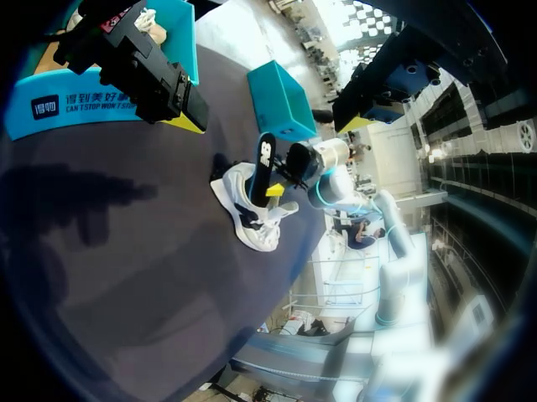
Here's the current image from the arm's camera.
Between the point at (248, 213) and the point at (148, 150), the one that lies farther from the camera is the point at (248, 213).
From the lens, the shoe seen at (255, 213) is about 41.7 centimetres away.
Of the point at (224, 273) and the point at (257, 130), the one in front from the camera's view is the point at (224, 273).
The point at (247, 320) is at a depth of 43.9 centimetres.
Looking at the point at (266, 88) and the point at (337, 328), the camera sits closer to the point at (266, 88).
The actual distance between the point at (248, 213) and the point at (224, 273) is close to 16.8 centimetres.
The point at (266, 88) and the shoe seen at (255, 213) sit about 50.1 centimetres from each other.
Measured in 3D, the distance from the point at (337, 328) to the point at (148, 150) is 336.6 centimetres.
